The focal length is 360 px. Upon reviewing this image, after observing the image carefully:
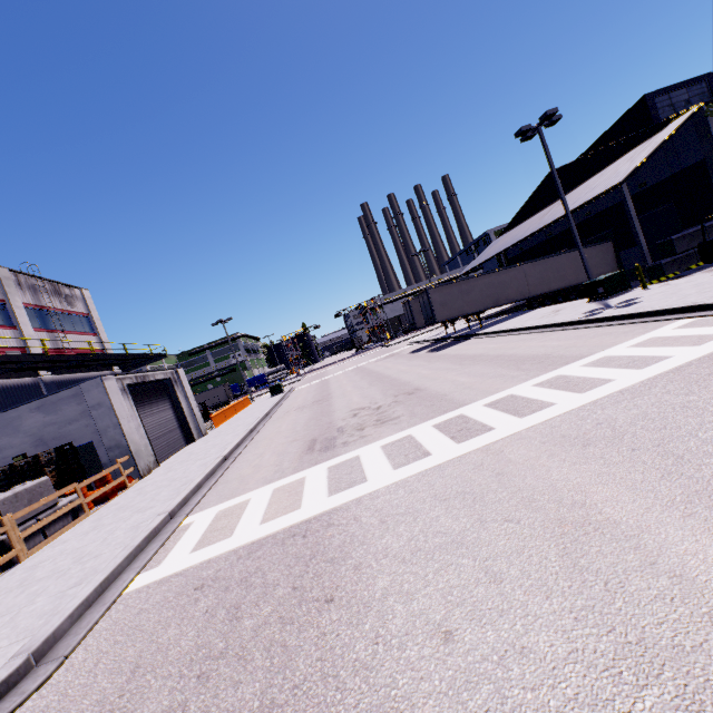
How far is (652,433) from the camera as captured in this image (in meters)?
4.99

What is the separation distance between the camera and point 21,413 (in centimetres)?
1552

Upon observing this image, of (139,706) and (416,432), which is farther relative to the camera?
(416,432)

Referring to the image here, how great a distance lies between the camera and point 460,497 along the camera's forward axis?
17.1 feet

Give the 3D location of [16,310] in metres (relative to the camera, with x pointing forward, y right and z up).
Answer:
(22.86, -21.82, 2.96)

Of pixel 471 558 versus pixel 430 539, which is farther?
pixel 430 539

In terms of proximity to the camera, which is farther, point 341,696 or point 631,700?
point 341,696

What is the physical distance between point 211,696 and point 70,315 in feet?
110

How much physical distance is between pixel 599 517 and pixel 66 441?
19.5 metres

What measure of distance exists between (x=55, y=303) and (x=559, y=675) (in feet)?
115

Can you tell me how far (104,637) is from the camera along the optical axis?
5020mm

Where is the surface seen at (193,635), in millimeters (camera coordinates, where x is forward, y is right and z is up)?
(4348, -1990, -3403)

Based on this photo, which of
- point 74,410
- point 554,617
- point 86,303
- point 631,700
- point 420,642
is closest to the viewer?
point 631,700

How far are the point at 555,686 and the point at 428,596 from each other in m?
1.35

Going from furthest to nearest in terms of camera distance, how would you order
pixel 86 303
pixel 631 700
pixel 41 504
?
1. pixel 86 303
2. pixel 41 504
3. pixel 631 700

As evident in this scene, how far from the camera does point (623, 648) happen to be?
2.49 meters

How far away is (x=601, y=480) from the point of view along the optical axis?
14.4 ft

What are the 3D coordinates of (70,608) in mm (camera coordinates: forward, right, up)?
(5629, -4512, -3984)

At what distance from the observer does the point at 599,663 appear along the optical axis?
2.45 metres

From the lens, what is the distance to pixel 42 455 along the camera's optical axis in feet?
48.9

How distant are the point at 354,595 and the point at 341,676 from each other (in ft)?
3.07

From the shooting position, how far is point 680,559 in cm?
298

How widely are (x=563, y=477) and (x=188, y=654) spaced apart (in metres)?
5.03
